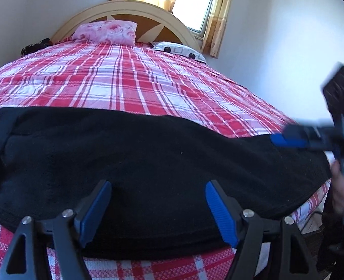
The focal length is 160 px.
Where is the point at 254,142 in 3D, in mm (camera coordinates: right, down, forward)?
(148, 5, 250)

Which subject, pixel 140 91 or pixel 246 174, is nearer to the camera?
pixel 246 174

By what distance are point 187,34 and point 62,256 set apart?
6.884 feet

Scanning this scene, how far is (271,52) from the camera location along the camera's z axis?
1.540 m

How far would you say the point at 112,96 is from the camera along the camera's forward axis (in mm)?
264

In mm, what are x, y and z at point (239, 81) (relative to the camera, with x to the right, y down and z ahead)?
(1057, -889, 2114)

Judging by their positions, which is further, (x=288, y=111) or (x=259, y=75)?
(x=259, y=75)

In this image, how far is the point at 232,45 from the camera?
1.904m

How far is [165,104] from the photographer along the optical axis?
0.307 metres

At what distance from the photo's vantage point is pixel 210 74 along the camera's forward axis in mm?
921

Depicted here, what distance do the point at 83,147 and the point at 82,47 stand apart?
960 mm

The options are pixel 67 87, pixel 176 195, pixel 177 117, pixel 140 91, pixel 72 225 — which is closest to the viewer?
pixel 72 225

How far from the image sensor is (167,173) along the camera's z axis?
143 mm

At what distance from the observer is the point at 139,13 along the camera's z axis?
1.276 m

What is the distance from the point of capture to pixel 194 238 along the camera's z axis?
10.8cm

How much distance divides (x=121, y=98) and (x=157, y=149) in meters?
0.157

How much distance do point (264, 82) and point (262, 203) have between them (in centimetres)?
214.4
